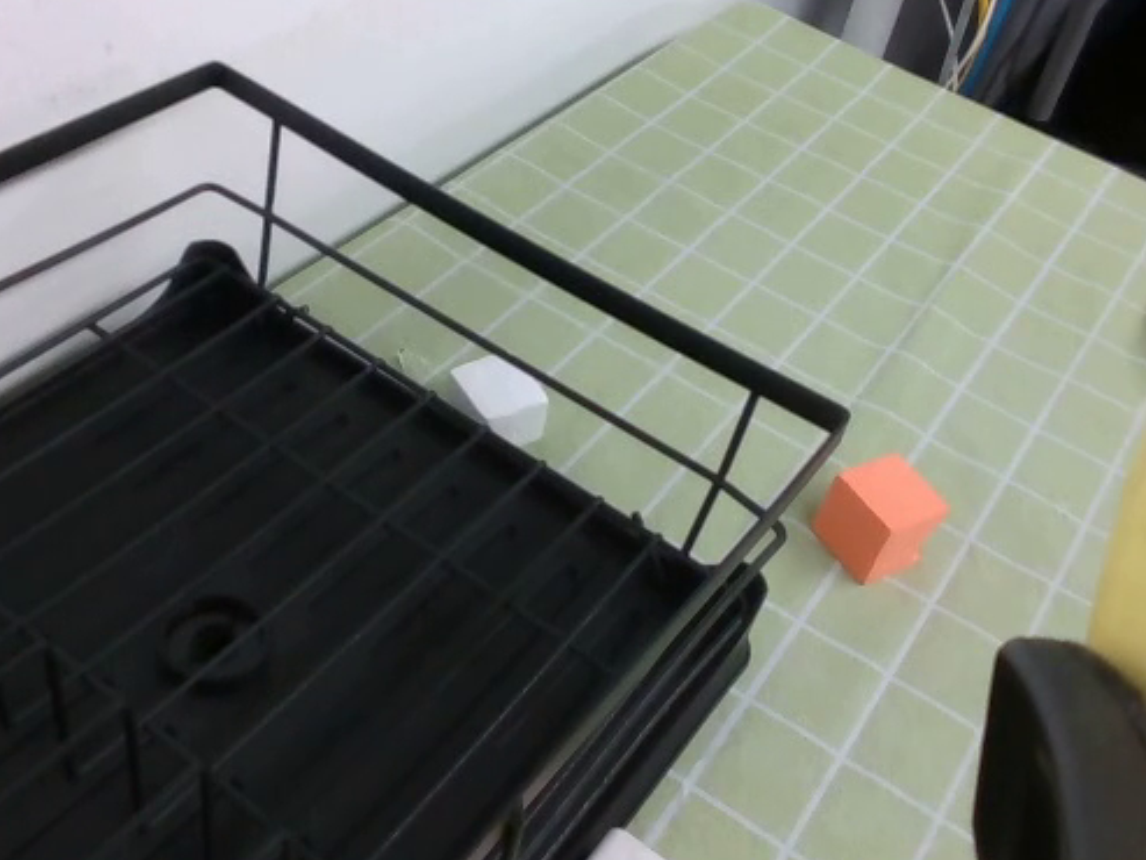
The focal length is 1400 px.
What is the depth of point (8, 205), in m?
0.540
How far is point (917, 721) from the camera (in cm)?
56.6
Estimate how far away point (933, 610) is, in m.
0.615
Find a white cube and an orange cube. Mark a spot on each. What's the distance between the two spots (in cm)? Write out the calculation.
White cube: at (500, 396), depth: about 60.7 cm
Orange cube: at (877, 514), depth: about 59.8 cm
Offset in the image plane: about 16.8 cm
Depth offset = 60.7 - 59.8 = 0.9 cm
Straight-line distance = sqrt(offset in the image plane^2 + depth offset^2) = sqrt(16.8^2 + 0.9^2) = 16.8 cm
